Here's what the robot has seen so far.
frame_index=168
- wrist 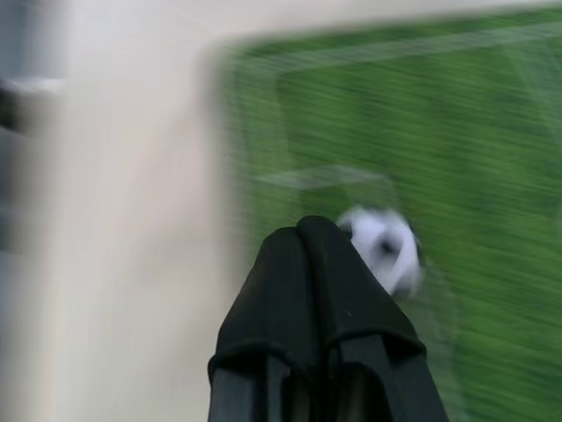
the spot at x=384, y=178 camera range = 13.8 cm
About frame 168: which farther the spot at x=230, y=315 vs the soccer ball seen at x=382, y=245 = the soccer ball seen at x=382, y=245
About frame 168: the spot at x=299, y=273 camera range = 7.1 cm
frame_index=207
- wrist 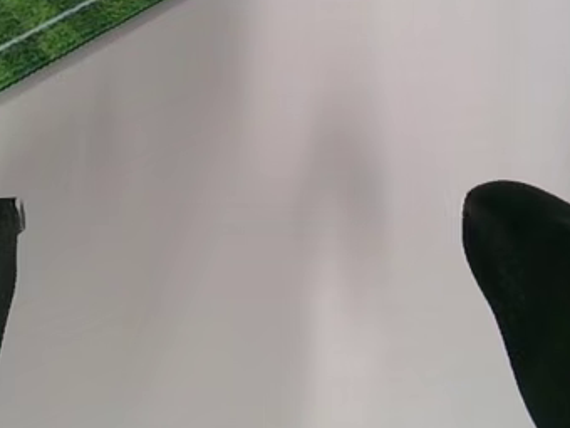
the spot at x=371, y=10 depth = 23.1 cm
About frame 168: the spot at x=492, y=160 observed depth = 14.1 cm
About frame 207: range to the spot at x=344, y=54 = 22.0 cm
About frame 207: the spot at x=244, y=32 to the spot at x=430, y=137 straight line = 7.0 cm
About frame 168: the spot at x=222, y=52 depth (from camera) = 16.1 cm
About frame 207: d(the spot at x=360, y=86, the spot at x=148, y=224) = 8.2 cm
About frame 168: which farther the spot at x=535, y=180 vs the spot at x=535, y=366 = the spot at x=535, y=180
